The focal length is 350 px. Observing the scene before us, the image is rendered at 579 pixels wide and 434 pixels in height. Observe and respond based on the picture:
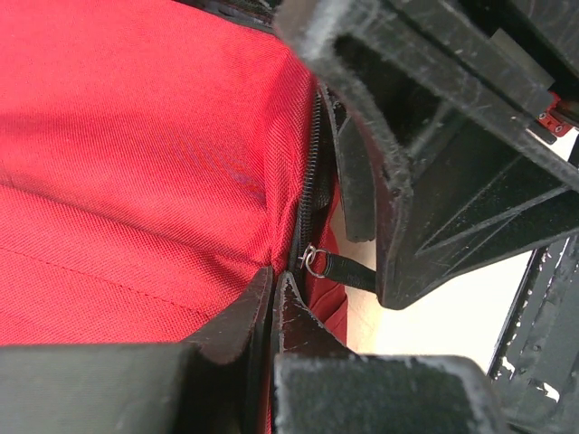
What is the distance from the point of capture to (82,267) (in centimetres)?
14.9

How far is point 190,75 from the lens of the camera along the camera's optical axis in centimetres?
20.4

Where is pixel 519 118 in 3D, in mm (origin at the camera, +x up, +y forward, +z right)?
(19, 67, 43)

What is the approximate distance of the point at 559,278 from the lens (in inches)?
9.20

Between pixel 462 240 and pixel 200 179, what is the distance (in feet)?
0.396

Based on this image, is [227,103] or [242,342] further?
[227,103]

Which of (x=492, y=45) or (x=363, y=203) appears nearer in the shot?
(x=492, y=45)

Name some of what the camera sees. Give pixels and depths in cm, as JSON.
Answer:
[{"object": "black zipper", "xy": [312, 163], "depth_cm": 14.6}]

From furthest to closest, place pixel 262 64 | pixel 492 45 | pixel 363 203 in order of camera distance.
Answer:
1. pixel 262 64
2. pixel 363 203
3. pixel 492 45

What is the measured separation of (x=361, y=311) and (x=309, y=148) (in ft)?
0.545

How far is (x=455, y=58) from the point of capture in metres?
0.056

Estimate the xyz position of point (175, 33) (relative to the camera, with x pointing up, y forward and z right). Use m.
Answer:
(0.112, 0.209, -0.071)

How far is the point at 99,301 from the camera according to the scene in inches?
5.74

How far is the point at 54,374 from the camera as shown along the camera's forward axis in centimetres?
3.2

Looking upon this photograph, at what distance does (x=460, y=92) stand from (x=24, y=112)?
221 mm

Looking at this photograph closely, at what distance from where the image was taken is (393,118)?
0.234 ft

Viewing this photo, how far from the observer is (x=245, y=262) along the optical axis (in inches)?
6.20

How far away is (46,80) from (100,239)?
4.30 inches
